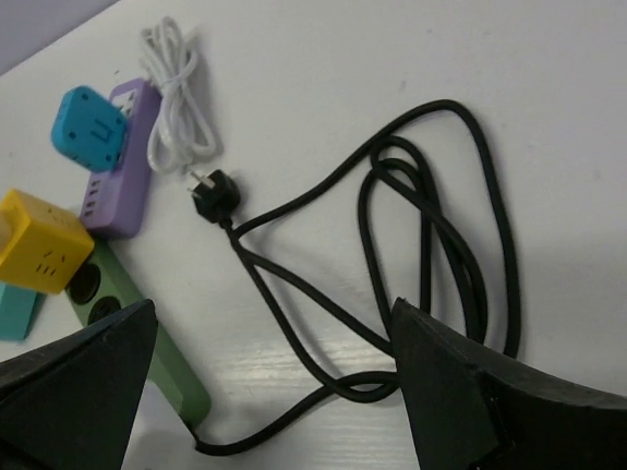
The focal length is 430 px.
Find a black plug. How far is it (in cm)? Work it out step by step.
Position in the image: (216, 195)
Edge pixels: (194, 203), (238, 189)
Apparent size = √((238 − 194)² + (203 − 189)²) = 46 px
Actual size ≈ 3.6 cm
Distance from the camera = focal length × actual size ÷ apparent size = 430 × 3.6 ÷ 46 = 33.7 cm
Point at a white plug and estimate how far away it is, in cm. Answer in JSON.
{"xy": [160, 452], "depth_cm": 21.1}
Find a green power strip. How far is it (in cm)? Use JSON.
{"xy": [101, 288], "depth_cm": 35.2}
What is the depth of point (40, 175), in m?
0.516
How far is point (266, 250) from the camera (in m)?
0.320
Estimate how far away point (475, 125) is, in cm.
25.9
